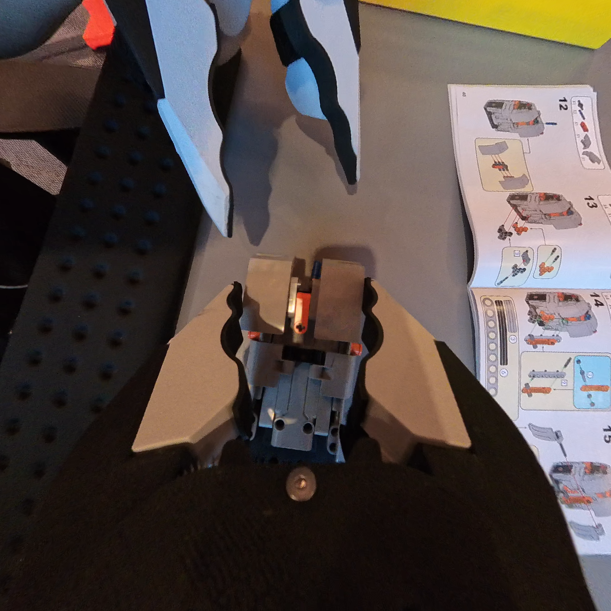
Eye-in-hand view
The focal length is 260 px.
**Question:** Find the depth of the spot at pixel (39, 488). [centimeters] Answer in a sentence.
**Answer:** The estimated depth of the spot at pixel (39, 488) from the camera is 15.6 centimeters.

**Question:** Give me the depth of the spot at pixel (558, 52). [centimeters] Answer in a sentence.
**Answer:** From the viewpoint of this photo, the spot at pixel (558, 52) is 23.3 centimeters away.

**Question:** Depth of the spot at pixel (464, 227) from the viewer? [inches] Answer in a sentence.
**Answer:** The z-distance from the camera to the spot at pixel (464, 227) is 8.2 inches.

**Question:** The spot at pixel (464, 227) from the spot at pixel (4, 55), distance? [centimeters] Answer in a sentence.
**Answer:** As the crow flies, the spot at pixel (464, 227) to the spot at pixel (4, 55) is 38.7 centimeters.

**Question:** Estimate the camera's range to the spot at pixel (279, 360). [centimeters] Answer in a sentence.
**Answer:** From the lens, the spot at pixel (279, 360) is about 14.2 centimeters away.

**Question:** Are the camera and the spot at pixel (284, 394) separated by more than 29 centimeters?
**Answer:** no

